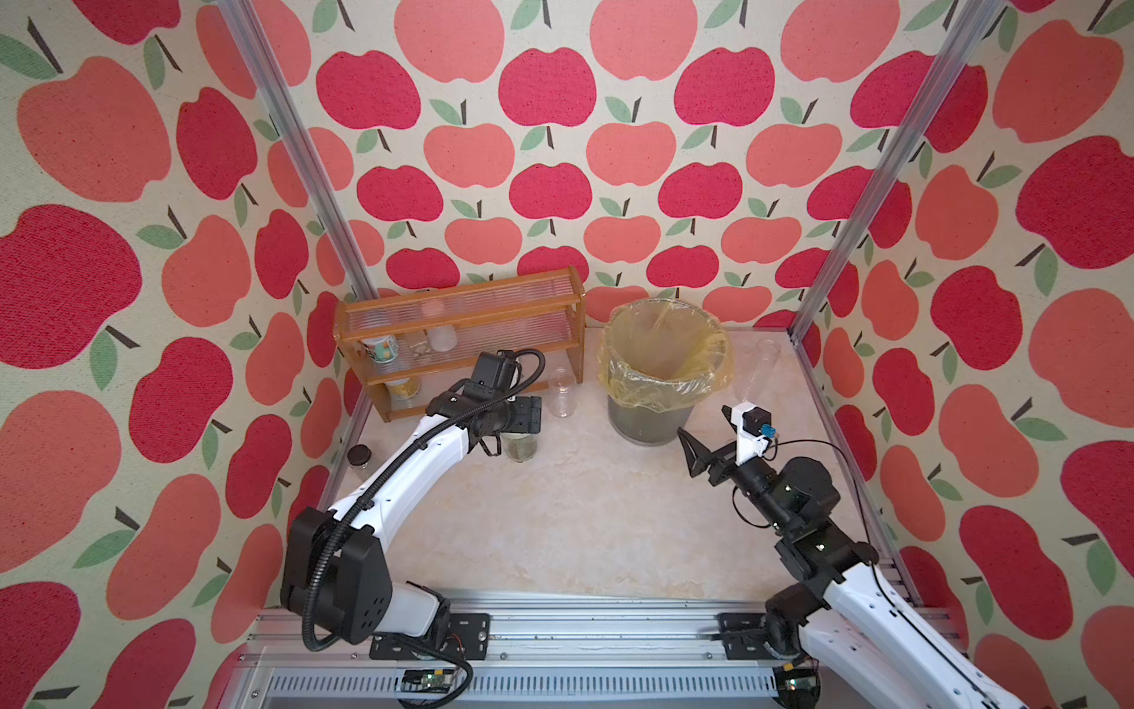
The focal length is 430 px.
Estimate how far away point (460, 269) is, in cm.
112.9
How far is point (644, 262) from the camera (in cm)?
111.3
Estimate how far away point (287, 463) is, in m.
0.844
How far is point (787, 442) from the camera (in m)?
0.616
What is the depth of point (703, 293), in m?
1.178
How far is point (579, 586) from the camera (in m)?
0.808
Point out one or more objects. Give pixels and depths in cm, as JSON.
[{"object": "clear jar with mung beans", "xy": [561, 381], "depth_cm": 99.3}, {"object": "small glass jar on shelf", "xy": [422, 353], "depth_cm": 96.4}, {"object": "yellow container lower shelf", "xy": [406, 387], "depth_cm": 103.4}, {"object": "wooden spice rack shelf", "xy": [388, 344], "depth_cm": 93.0}, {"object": "white bottle on shelf", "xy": [442, 338], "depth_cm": 97.1}]
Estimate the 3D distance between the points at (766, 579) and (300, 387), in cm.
99.8
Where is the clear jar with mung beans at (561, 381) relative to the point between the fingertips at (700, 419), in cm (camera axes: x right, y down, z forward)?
-23.9, -5.8, 25.8
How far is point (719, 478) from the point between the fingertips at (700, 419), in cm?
10.7
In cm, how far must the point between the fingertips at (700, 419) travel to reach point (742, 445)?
11.1
